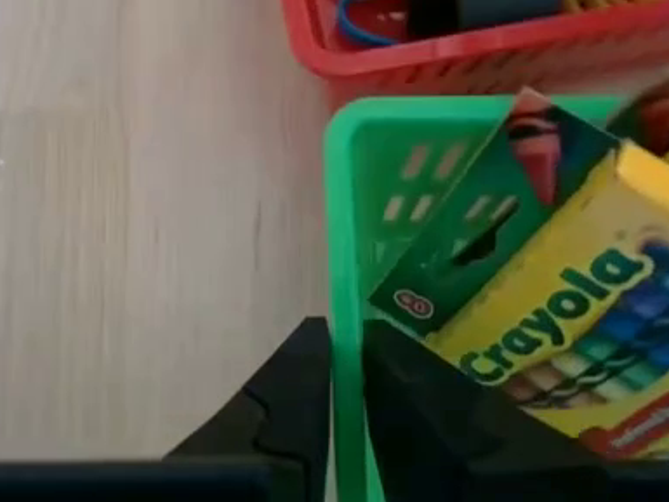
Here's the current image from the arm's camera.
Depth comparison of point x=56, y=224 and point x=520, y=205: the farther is point x=56, y=224.
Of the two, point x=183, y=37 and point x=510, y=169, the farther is point x=183, y=37.
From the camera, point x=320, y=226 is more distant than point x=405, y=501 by 74 mm.
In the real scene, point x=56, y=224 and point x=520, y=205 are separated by 119 mm, point to point.
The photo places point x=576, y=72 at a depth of 159 mm.
